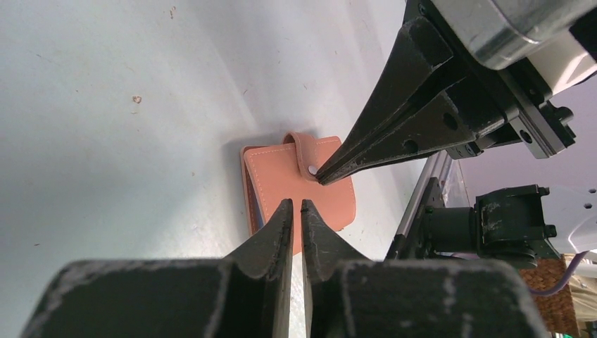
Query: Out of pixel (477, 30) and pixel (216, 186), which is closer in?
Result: That's pixel (477, 30).
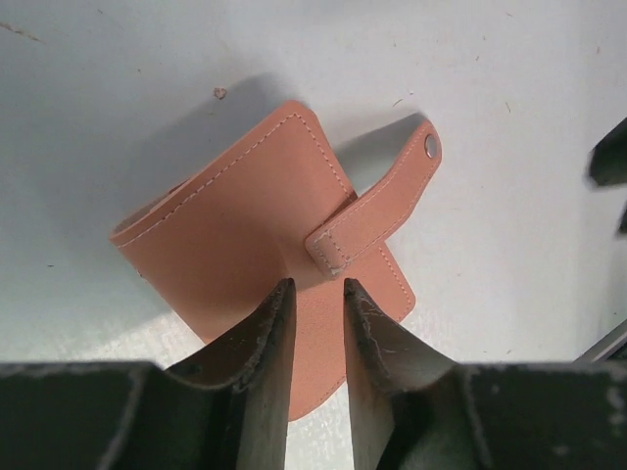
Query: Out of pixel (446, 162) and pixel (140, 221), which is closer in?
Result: That's pixel (140, 221).
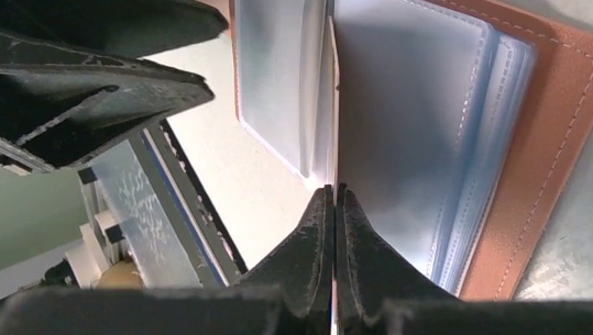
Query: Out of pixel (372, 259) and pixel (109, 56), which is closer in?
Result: That's pixel (372, 259).
